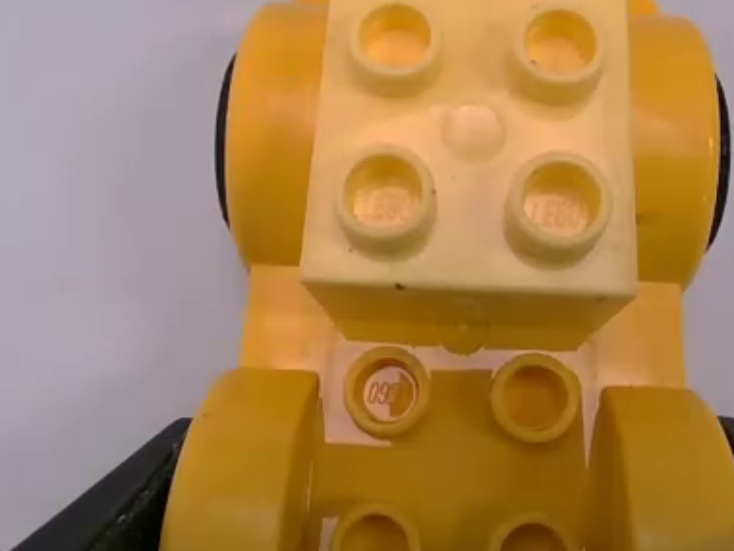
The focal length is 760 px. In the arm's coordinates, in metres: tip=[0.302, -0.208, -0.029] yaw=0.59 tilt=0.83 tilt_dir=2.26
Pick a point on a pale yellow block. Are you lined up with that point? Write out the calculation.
Pale yellow block: at (472, 126)
Spot straight below the gripper: (443, 464)
Offset right in the picture ≈ 0.007 m
Offset up in the picture ≈ 0.030 m
Picture right, in the arm's axes = (cos(yaw), sin(yaw)) = (cos(0.59), sin(0.59)) = (0.831, 0.556)
Picture up, in the arm's axes = (-sin(yaw), cos(yaw)) = (-0.556, 0.831)
Move = offset right * picture right + offset up * picture up = 0.007 * (0.831, 0.556) + 0.030 * (-0.556, 0.831) = (-0.011, 0.029) m
Goal = tip + move = (0.302, -0.208) + (-0.011, 0.029) = (0.291, -0.179) m
Distance to move = sqrt((-0.011)^2 + 0.029^2) = 0.031 m
Lined up (within 0.02 m)? 0.031 >= 0.02, so no
